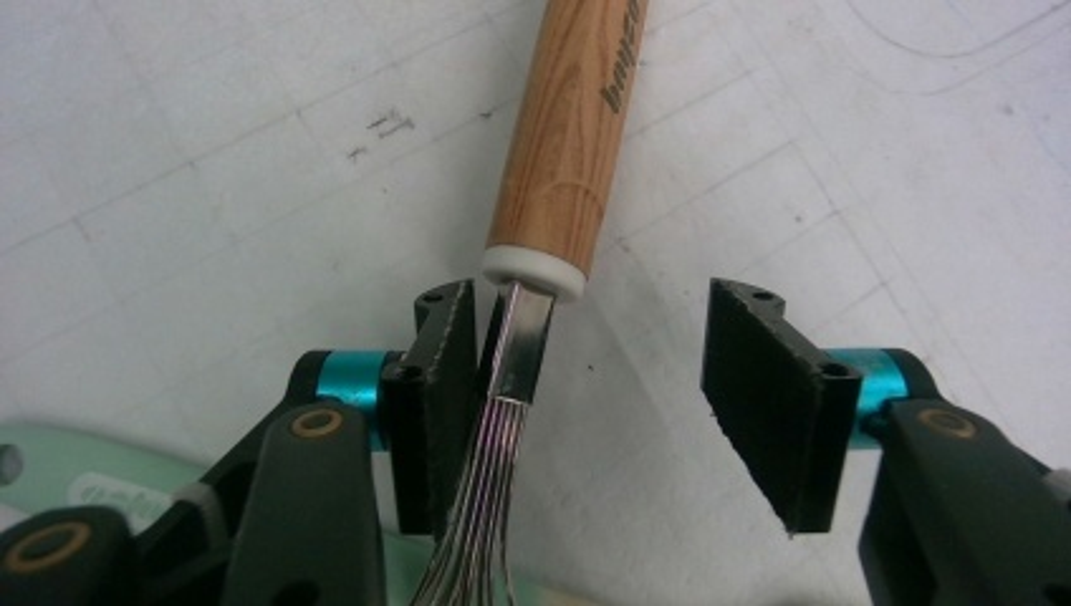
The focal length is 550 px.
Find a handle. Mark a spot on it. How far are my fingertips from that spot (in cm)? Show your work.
Where the fingertips would meet: at (580, 343), depth ≈ 11.2 cm
Handle: at (569, 122), depth ≈ 10.3 cm
Forward = object depth − fingertip depth = 10.3 − 11.2 = -0.9 cm
Right of the fingertips ≈ -0.3 cm
Down from the fingertips ≈ -4.2 cm
Distance = √(forward² + right² + down²) = √((-0.9)² + (-0.3)² + (-4.2)²) = 4.3 cm
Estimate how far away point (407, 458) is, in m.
0.069
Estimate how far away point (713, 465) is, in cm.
11.7
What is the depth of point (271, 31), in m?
0.117
